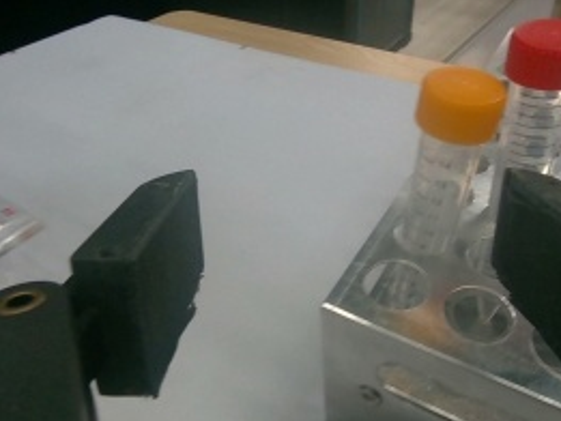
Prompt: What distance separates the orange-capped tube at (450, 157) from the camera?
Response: ~0.115 m

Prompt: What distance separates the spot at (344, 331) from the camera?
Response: ~0.133 m

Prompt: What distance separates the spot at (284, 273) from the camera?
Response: ~0.238 m

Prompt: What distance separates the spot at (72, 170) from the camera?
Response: ~0.321 m

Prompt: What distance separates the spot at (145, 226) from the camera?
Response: ~0.080 m

